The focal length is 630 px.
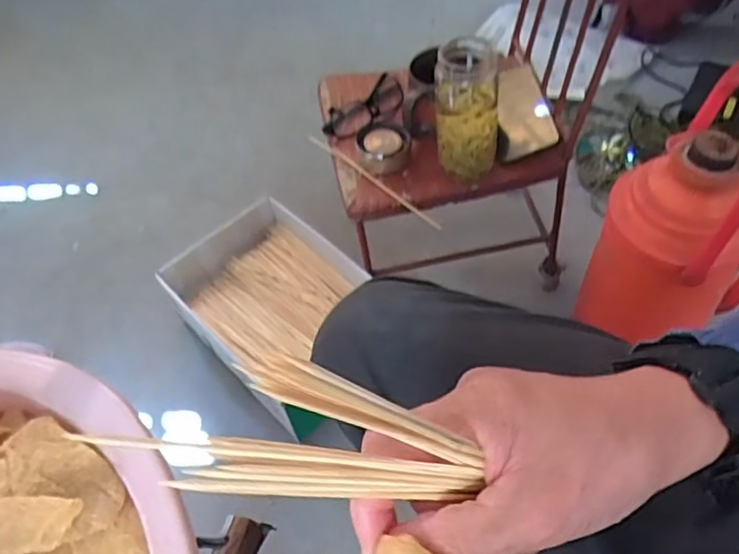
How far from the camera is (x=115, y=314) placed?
0.933 metres

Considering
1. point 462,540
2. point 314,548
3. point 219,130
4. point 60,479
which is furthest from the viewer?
point 219,130

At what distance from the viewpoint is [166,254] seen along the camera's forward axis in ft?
3.273

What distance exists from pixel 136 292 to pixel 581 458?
835mm

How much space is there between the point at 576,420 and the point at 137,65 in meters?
1.216

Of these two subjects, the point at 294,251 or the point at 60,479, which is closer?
the point at 60,479

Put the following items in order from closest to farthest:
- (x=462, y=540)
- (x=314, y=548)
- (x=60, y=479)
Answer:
(x=462, y=540), (x=60, y=479), (x=314, y=548)

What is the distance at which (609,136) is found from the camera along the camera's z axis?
111.5cm

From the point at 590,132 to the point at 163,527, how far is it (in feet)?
3.422

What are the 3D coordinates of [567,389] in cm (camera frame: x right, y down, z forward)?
(7.9, 4.4, 24.5)

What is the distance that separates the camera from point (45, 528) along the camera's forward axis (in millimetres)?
311

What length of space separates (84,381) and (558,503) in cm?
28.9

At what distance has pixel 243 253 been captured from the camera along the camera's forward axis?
911 millimetres

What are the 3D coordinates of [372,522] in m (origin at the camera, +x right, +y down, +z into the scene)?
(0.001, 0.094, 0.238)

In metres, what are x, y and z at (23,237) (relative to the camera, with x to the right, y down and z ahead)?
(-0.558, -0.063, 1.038)

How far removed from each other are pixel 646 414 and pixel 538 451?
4.7 centimetres

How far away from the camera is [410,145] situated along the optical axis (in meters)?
0.734

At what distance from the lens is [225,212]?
1078 mm

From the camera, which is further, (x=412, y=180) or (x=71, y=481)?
(x=412, y=180)

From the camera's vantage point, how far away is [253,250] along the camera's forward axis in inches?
36.18

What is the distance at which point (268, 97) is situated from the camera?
117.5 cm

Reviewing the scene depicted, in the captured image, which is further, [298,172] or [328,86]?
[298,172]

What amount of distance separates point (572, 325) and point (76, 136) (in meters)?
1.071
